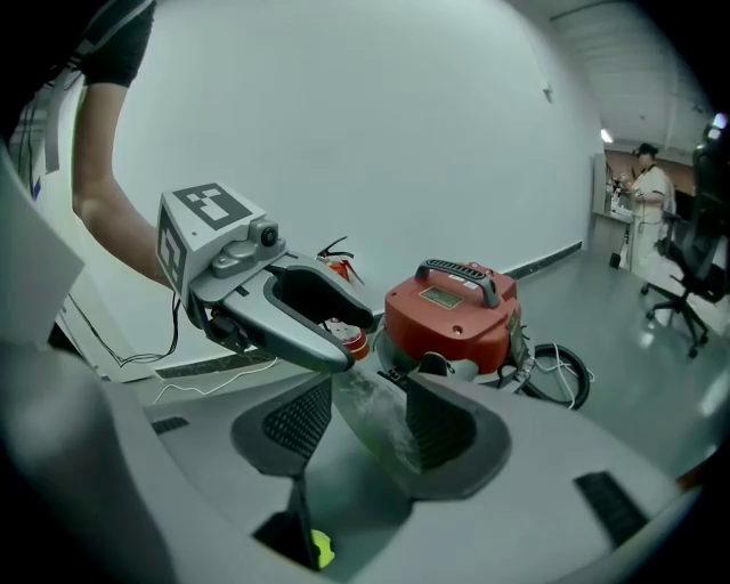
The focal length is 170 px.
Say how far the white wall at pixel <400, 137> is from the red fire extinguisher at pixel <350, 341>. Tell me briefly.
About 30.7 inches, straight-line.
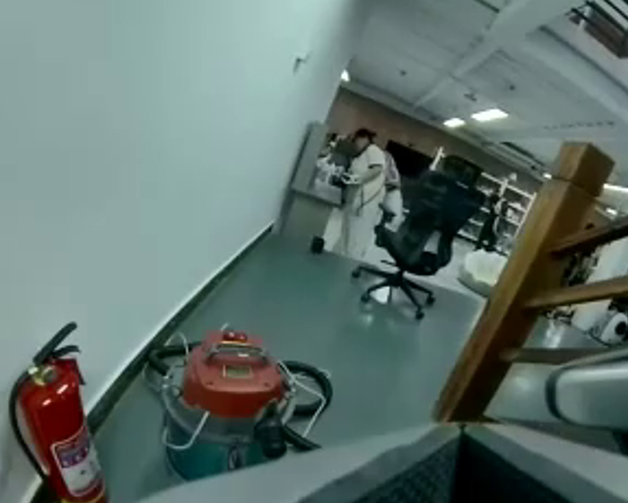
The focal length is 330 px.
Say how far the spot at pixel <460, 7> is from the vacuum cleaner at pixel <228, 388>. Tell me briefly.
About 125.5 inches, straight-line.
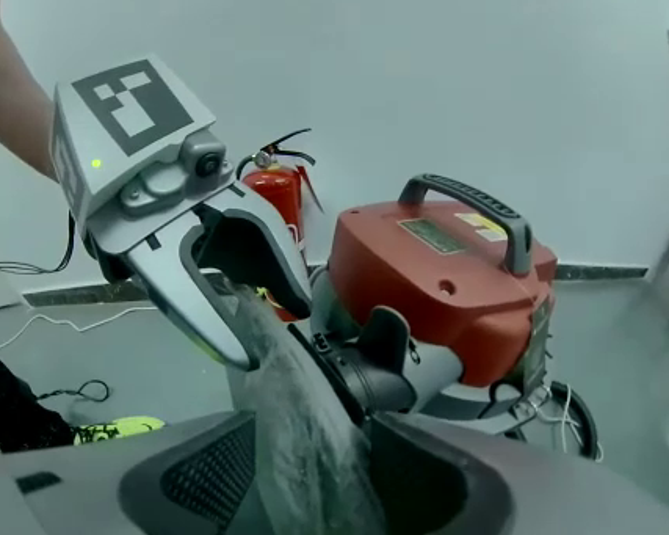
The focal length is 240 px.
Say how far the vacuum cleaner at pixel <437, 291> is from the spot at pixel <165, 363>. Tell me briefly.
About 27.2 inches, straight-line.
